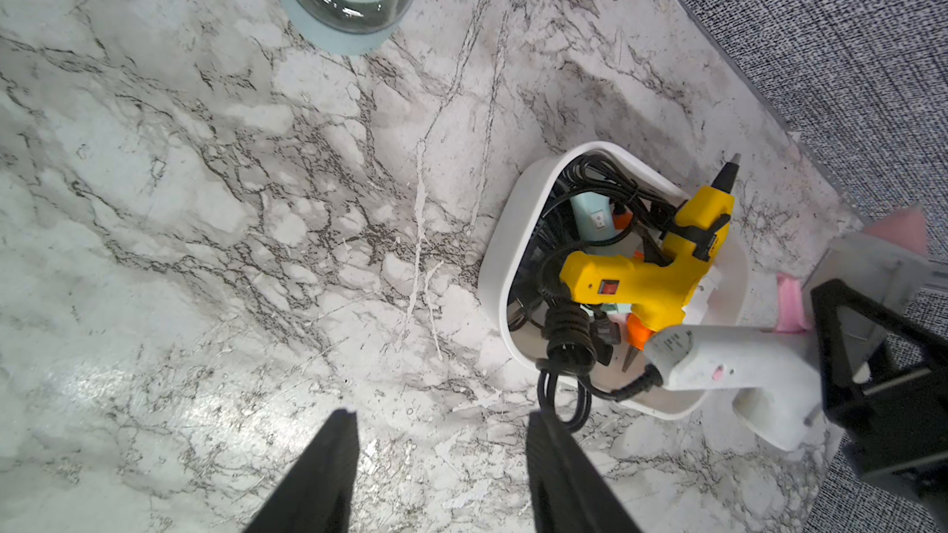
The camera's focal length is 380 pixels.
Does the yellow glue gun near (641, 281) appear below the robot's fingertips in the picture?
no
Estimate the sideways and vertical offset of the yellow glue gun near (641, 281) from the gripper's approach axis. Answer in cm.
13.6 centimetres to the right, 6.7 centimetres down
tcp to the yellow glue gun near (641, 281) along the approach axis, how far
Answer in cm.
14.5 centimetres
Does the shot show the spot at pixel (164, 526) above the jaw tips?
no
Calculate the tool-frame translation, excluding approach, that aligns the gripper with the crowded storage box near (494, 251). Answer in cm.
4.7 centimetres to the right, 7.7 centimetres down
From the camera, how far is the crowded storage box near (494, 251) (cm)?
30.5 centimetres
